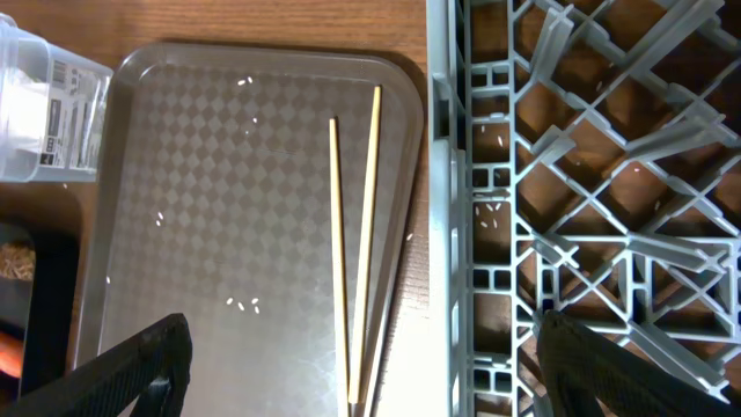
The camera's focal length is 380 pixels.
In the gripper's forward direction, the gap from the tips to the wooden chopstick near (372, 168) measures 7.7 inches.
The left-right offset of the wooden chopstick near (372, 168) with respect to the end effector is 0.1 inches right.
